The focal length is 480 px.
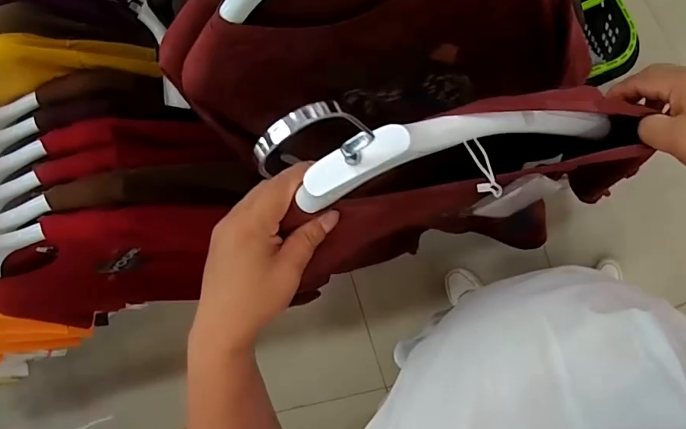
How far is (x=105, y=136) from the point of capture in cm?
56.2

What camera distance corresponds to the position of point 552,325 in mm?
292

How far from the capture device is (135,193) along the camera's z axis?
54.8 centimetres

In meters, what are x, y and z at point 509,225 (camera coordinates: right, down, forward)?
(0.262, 0.013, 0.726)

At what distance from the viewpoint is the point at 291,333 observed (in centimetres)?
150.9

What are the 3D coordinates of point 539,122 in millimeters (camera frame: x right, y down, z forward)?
(140, -72, 324)

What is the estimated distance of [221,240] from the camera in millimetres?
333

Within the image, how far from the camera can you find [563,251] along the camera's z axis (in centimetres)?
121.3

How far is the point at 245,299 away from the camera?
0.318 meters

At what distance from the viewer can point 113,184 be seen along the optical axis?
1.773 ft

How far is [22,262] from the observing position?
62.0 centimetres

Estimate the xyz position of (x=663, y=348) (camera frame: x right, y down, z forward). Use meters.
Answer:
(0.211, 0.080, 0.253)
